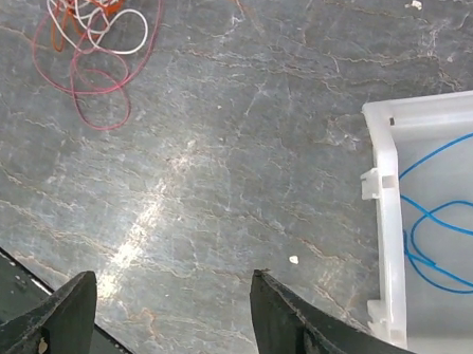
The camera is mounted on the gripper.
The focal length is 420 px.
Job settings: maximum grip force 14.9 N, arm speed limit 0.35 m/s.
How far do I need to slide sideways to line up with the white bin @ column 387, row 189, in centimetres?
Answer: 12.3 centimetres to the right
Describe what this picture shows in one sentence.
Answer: A dark gripper's two fingers reach over a grey, marble-patterned surface, with a tangle of pink, white and orange cords at the upper left and a white bin holding a blue cord on the right.
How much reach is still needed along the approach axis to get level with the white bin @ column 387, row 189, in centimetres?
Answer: 8.5 centimetres
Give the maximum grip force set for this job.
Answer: 14.9 N
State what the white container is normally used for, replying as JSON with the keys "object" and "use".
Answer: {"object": "white container", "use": "holding and sorting items"}
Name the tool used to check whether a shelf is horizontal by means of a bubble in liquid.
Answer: A spirit level
